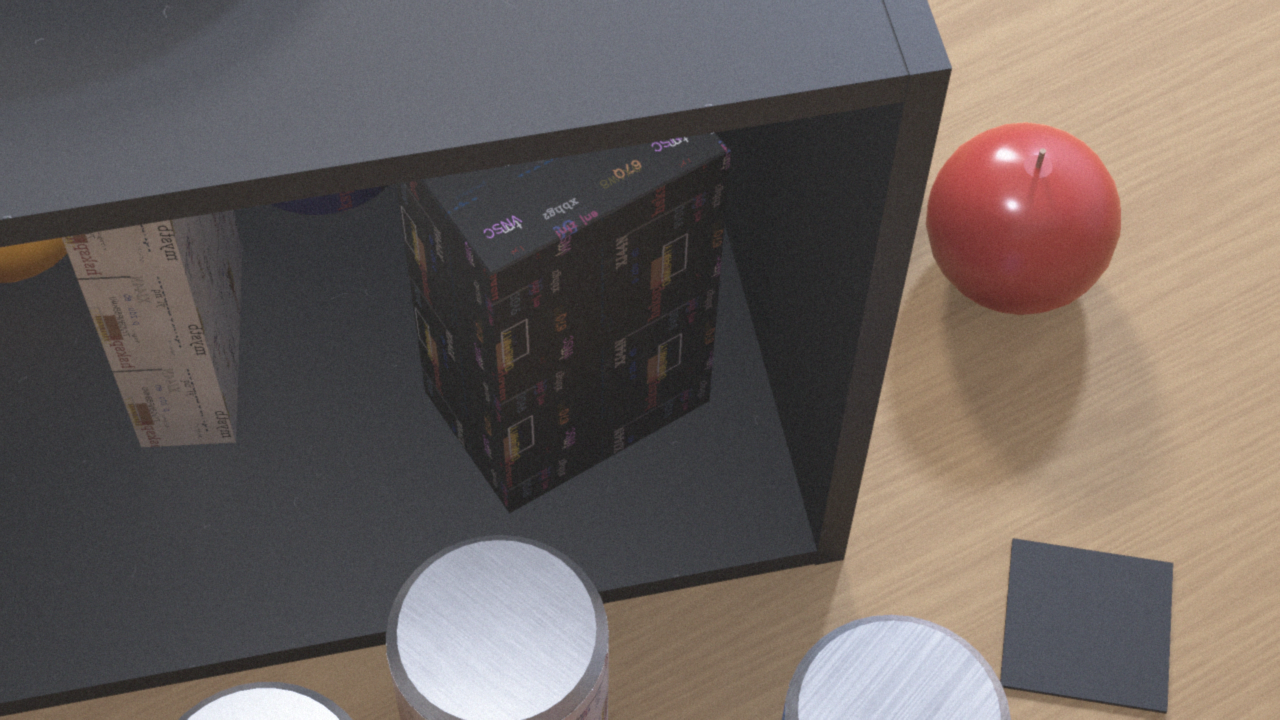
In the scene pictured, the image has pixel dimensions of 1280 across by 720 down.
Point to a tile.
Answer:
[1088,626]

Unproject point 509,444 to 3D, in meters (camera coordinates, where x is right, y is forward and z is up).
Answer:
(-0.048, 0.795, -0.031)

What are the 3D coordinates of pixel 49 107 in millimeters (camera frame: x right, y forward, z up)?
(-158, 574, 68)

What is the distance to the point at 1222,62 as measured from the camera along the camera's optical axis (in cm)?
98.1

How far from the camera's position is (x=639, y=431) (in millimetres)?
852

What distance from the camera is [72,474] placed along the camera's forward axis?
848 millimetres

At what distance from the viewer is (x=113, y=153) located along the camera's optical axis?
56.7 centimetres

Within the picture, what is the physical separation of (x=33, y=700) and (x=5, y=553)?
0.205 ft

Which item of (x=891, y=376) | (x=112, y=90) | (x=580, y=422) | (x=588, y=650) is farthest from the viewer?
(x=891, y=376)

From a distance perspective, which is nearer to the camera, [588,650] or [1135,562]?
[588,650]

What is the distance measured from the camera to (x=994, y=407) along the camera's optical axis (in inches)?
34.80

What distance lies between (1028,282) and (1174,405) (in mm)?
86

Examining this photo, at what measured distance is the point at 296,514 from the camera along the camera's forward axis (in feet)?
2.755

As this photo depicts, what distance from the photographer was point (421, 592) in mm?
716

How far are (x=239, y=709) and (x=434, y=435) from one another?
0.628ft

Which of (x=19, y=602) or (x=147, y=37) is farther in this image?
(x=19, y=602)

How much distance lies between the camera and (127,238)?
0.731m

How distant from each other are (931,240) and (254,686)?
1.133 ft
